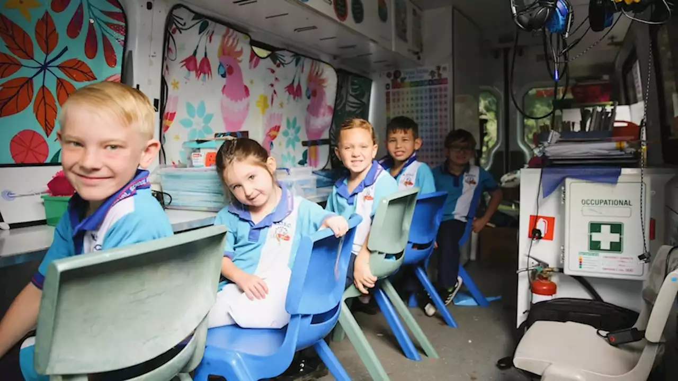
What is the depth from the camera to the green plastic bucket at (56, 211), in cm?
147.2
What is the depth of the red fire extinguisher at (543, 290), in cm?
196.7
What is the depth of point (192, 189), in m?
1.79
